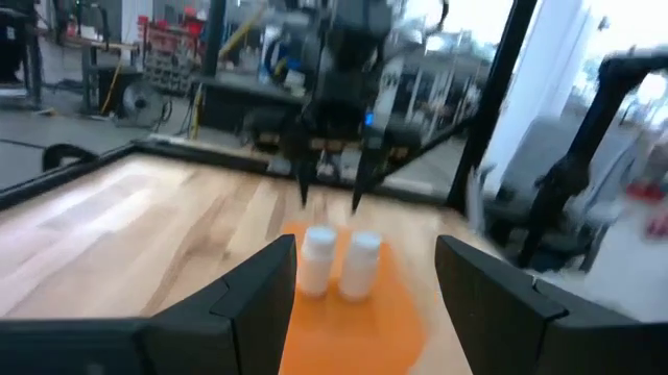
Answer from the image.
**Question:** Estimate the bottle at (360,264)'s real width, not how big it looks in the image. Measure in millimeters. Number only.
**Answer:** 38

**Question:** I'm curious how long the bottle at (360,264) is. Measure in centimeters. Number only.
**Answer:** 8.4

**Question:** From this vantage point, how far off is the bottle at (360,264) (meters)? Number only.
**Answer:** 0.395

